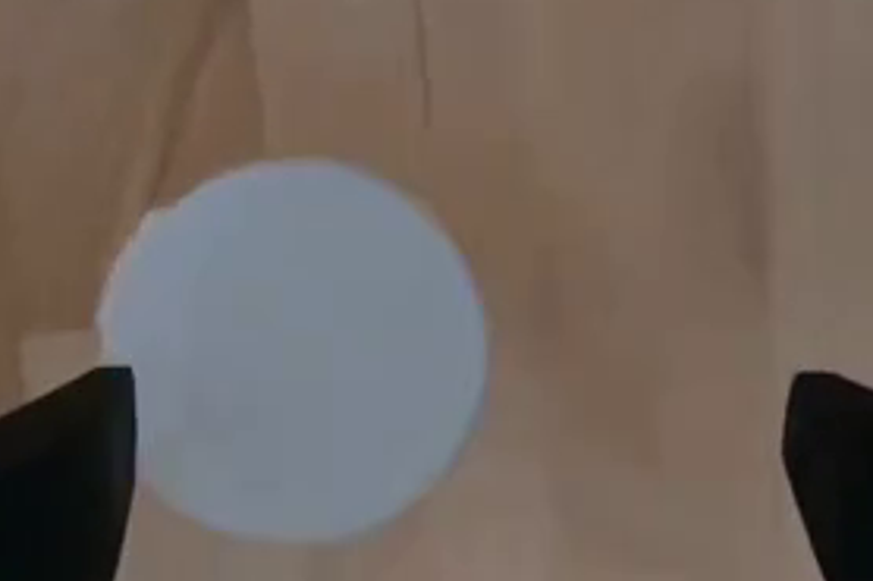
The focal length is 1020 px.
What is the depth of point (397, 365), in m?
0.119
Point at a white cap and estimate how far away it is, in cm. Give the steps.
Location: (296, 343)
Opposite edges: (239, 170), (359, 531)
Span in the image = √((359 - 239)² + (531 - 170)²) = 380 px
Physical span ≈ 4.5 cm
Distance = focal length · physical span / span in the image = 1020 · 4.5 / 380 = 12.1 cm
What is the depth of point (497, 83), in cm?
18.5
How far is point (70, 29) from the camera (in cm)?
17.5
